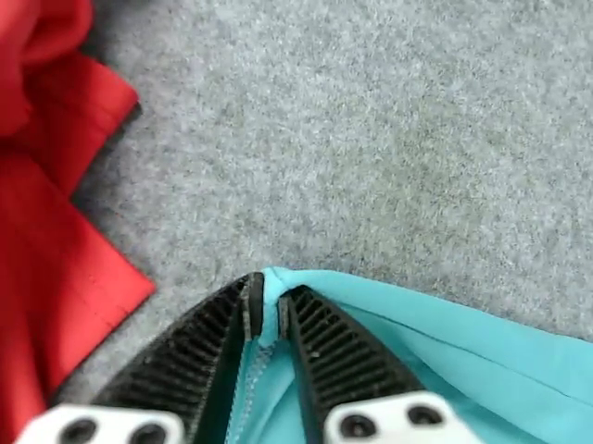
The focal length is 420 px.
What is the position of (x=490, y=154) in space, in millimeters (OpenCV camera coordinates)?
(87, -26, 178)

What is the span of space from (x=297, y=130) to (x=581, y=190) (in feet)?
0.42

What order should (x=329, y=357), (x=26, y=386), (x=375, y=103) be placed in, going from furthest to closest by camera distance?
(x=375, y=103) > (x=26, y=386) > (x=329, y=357)

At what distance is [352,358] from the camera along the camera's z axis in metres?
0.09

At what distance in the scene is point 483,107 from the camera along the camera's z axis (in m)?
0.18

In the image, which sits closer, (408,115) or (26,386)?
(26,386)

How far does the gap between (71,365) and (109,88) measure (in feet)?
0.30

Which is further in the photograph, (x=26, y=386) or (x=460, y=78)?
(x=460, y=78)

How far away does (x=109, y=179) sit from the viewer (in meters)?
0.15

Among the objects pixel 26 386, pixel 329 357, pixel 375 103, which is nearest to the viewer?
pixel 329 357

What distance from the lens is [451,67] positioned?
18.1cm

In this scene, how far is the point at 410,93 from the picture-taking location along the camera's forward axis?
175 mm

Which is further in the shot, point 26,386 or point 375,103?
point 375,103

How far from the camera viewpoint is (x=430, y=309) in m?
0.14

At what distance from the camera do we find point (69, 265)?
137 mm

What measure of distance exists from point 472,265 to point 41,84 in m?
0.17

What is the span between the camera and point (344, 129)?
168mm

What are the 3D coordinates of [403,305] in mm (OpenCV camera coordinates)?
(40, 30, 143)

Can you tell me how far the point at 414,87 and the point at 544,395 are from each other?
12.6 cm

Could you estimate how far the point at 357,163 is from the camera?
6.55 inches

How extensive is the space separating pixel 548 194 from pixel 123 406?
0.18 m

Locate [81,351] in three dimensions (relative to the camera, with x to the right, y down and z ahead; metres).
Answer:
(-0.065, 0.043, 0.135)
